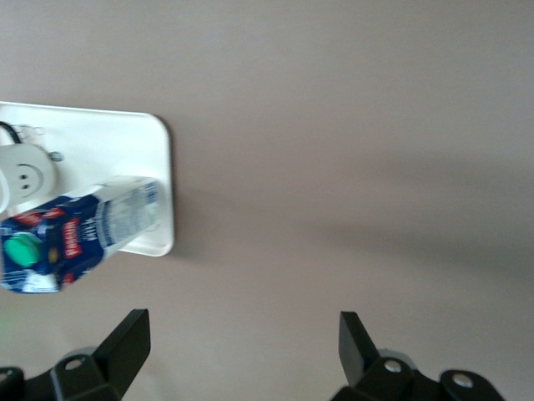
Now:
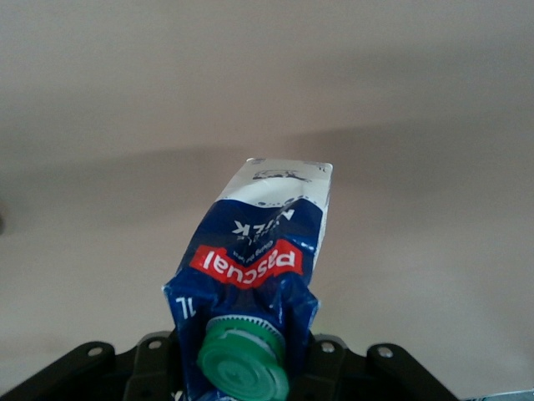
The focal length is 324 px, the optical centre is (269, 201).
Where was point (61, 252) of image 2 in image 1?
[212, 284]
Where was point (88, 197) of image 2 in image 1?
[263, 244]
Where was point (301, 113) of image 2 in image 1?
[510, 227]
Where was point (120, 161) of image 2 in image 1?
[309, 221]
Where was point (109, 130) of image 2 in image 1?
[313, 192]
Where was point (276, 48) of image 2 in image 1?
[509, 163]
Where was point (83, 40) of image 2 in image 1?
[330, 114]
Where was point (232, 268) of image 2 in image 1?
moved
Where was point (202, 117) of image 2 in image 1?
[406, 204]
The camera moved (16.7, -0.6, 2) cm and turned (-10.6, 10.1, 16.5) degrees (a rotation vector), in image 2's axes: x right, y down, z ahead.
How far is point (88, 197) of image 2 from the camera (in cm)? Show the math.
Match in image 1: (263, 244)
Lens distortion: small
Corrected for the turn = (263, 244) rotated by (10.6, -10.1, -16.5) degrees = (210, 193)
Shift in x = 210 - 88 = 122 px
Pixels from centre = 210 - 269 = -59 px
Depth = (focal length × move right - pixels from centre × move ahead) / shift = (324 × 16.7 - (-59) × 2) / 122 = (5410.8 - (-118)) / 122 = 5528.8 / 122 = 45.3 cm
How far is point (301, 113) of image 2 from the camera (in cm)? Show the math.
Match in image 1: (510, 227)
Lens distortion: small
Corrected for the turn = (510, 227) rotated by (10.6, -10.1, -16.5) degrees = (425, 112)
Shift in x = 425 - 301 = 124 px
Pixels from centre = 425 - 269 = 156 px
Depth = (focal length × move right - pixels from centre × move ahead) / shift = (324 × 16.7 - 156 × 2) / 124 = (5410.8 - 312) / 124 = 5098.8 / 124 = 41.1 cm
